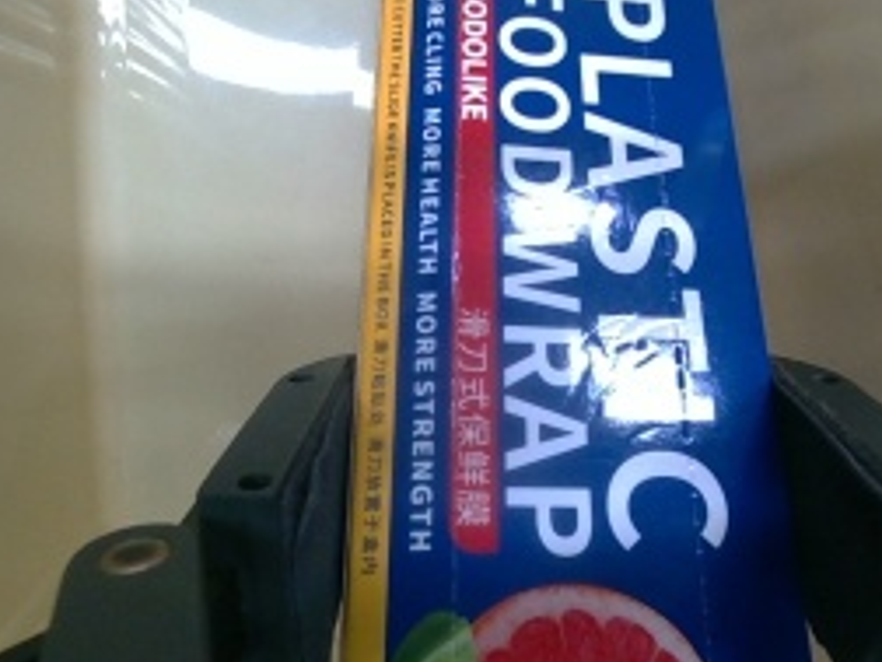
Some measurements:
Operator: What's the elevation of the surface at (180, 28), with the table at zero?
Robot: It's 0.0cm up.
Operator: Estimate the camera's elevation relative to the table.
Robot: The camera is at 23.0cm.
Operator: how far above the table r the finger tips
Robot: The drop is 12.6cm.
